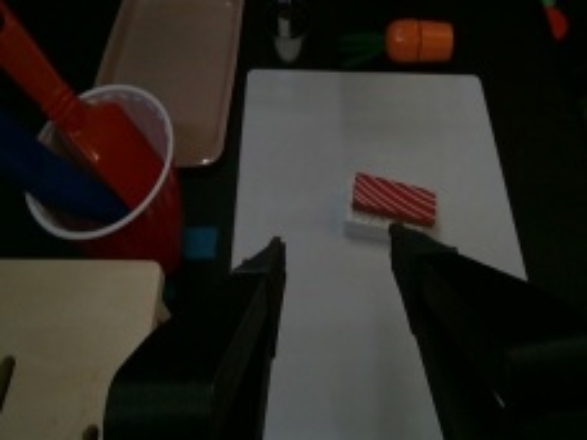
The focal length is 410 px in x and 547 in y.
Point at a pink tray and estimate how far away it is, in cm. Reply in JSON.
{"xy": [176, 39], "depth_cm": 45.0}
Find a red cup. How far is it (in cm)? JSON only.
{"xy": [155, 230], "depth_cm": 28.6}
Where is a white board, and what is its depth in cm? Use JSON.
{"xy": [348, 402], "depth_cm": 30.7}
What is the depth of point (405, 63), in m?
0.444
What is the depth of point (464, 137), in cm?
40.5
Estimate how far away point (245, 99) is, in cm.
41.9
